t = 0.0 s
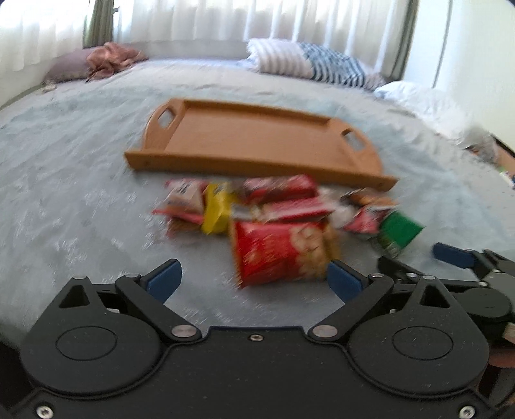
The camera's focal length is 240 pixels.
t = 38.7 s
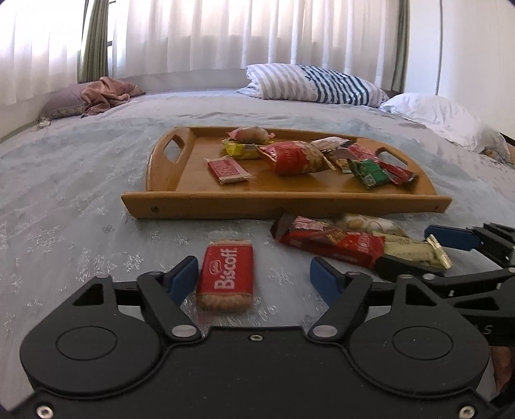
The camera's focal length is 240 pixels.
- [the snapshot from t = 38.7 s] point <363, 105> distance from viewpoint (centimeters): 124.6
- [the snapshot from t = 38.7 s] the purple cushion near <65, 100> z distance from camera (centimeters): 82.1
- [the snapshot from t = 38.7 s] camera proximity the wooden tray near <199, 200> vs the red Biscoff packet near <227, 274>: red Biscoff packet
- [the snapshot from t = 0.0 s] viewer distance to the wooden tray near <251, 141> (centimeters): 36.9
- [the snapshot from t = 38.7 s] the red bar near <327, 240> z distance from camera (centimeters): 17.4
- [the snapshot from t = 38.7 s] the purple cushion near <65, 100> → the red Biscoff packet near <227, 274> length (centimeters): 126.5
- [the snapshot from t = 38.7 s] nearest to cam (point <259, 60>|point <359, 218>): point <359, 218>
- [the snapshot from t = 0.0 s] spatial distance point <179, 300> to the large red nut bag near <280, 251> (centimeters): 8.1
